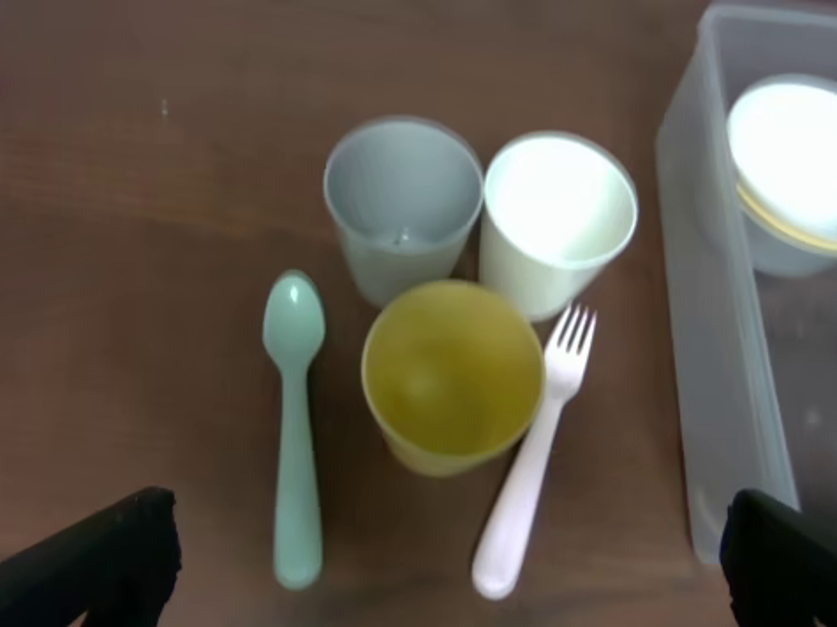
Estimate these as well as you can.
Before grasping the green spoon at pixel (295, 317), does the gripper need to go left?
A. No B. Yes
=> B
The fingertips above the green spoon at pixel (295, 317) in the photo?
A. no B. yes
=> A
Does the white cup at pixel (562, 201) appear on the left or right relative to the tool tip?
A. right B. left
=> A
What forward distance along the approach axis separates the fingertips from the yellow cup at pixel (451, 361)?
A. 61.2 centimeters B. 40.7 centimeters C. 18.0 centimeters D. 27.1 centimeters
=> C
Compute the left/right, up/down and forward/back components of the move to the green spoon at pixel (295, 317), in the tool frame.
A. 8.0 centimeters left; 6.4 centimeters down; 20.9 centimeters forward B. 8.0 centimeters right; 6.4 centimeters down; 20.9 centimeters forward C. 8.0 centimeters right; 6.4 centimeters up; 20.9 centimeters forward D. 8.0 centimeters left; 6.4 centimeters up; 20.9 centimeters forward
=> A
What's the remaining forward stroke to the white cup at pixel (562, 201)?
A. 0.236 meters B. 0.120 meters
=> A
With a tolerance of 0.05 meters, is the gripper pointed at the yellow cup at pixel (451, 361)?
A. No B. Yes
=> A
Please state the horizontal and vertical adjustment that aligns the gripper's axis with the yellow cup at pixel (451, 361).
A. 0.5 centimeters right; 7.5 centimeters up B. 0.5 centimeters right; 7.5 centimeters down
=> B
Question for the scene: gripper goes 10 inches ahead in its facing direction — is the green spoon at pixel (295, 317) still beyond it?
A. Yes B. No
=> B
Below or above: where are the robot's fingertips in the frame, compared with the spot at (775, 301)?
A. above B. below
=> B
